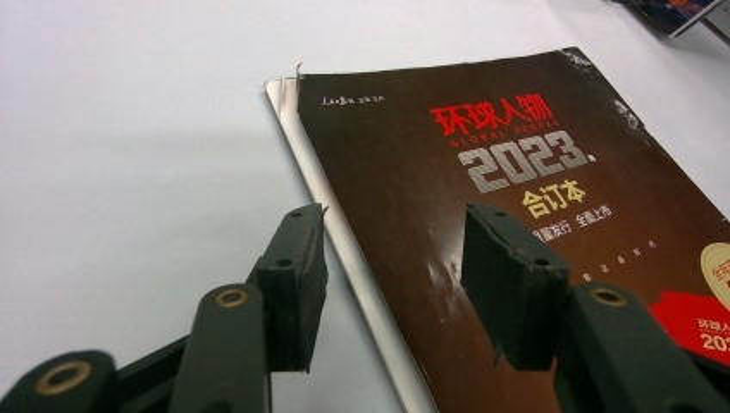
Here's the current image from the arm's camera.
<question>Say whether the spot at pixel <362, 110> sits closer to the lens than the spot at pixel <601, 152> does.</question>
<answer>yes</answer>
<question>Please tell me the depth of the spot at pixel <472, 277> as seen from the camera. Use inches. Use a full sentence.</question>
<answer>The photo places the spot at pixel <472, 277> at a depth of 3.8 inches.</answer>
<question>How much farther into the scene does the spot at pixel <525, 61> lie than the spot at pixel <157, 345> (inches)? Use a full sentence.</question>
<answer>The spot at pixel <525, 61> sits deeper in the scene than the spot at pixel <157, 345>, by 4.7 inches.</answer>
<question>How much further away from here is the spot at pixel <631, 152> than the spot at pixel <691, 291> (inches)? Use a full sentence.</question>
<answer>The difference in camera distance, the spot at pixel <631, 152> minus the spot at pixel <691, 291>, is 1.7 inches.</answer>
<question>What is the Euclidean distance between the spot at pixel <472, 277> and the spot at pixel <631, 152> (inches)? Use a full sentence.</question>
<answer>The spot at pixel <472, 277> and the spot at pixel <631, 152> are 7.0 inches apart.</answer>
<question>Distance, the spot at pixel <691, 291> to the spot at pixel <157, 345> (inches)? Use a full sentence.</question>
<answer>Between the spot at pixel <691, 291> and the spot at pixel <157, 345>, the distance is 8.6 inches.</answer>
